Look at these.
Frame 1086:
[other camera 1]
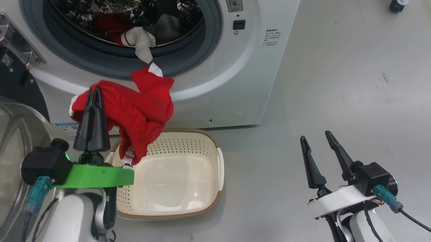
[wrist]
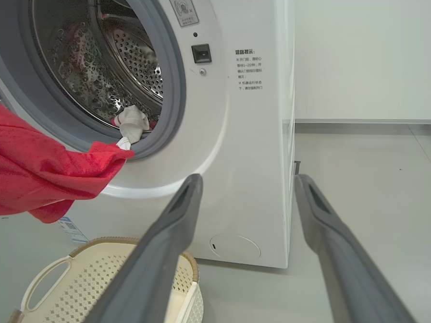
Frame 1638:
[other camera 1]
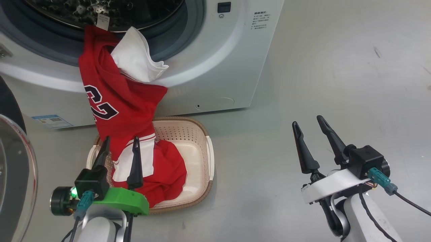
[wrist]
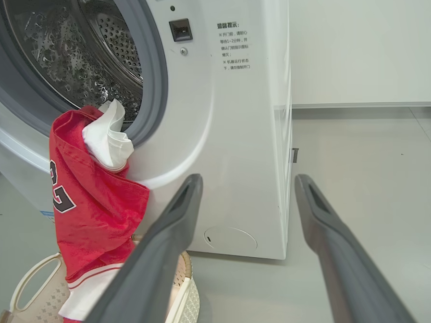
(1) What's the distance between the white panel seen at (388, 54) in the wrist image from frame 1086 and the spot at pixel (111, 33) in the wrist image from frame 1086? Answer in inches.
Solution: 28.1
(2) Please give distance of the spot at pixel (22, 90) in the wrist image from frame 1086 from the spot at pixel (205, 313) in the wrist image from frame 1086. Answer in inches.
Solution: 18.1
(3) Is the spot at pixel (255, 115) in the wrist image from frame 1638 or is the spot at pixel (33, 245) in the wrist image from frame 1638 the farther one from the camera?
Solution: spot at pixel (33, 245) in the wrist image from frame 1638
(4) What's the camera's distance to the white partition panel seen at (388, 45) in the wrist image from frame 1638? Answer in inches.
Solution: 23.9
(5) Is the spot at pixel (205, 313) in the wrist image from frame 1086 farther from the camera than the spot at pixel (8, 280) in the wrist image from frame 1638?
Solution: No
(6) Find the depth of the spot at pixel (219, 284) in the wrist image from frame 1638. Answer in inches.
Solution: 16.7
